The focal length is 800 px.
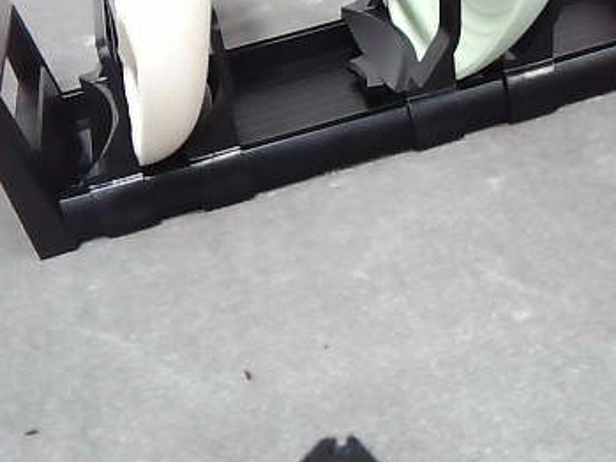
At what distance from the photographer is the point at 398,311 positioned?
27.9 cm

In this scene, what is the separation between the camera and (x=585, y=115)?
0.359 meters

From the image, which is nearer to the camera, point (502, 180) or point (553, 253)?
point (553, 253)

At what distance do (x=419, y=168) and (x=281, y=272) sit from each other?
8.3cm

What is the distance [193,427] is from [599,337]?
13.3cm

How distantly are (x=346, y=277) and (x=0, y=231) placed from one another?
0.167 m

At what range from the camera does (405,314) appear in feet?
0.909

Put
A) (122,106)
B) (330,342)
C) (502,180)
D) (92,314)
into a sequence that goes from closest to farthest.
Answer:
(330,342)
(92,314)
(502,180)
(122,106)

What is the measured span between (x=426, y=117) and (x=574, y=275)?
0.357ft

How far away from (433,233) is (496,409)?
0.300 feet

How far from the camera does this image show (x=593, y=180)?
319 mm

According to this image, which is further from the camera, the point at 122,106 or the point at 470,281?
the point at 122,106

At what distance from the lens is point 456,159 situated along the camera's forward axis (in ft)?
1.144

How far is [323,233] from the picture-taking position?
1.059 feet

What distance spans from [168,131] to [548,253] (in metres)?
0.151

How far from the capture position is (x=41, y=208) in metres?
0.332

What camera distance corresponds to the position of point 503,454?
0.223m

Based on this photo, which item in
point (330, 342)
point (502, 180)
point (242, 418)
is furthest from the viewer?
point (502, 180)

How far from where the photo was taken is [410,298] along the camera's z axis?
0.282 meters

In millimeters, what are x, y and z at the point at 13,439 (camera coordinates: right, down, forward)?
(-97, 69, 263)

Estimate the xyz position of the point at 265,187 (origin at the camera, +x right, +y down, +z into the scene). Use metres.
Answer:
(-0.018, -0.019, 0.354)

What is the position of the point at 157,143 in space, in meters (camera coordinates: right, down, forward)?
(-0.059, -0.034, 0.321)

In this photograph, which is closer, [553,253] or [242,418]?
[242,418]
